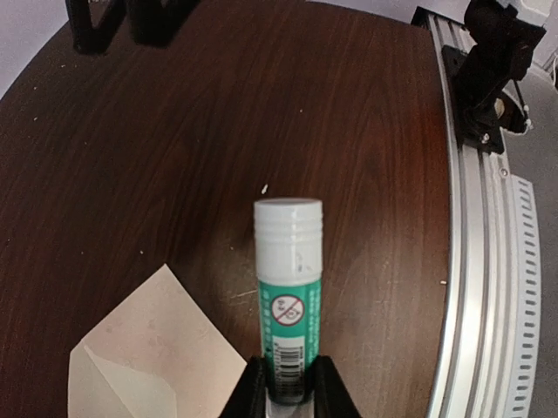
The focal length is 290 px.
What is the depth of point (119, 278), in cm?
22.8
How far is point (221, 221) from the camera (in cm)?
25.0
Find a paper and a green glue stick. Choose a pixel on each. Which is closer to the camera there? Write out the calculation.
Paper: pixel (153, 360), depth ≈ 20.3 cm
Green glue stick: pixel (288, 225), depth ≈ 7.6 cm
Depths: 7.6 < 20.3
Closer to the camera: green glue stick
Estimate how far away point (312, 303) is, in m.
0.08
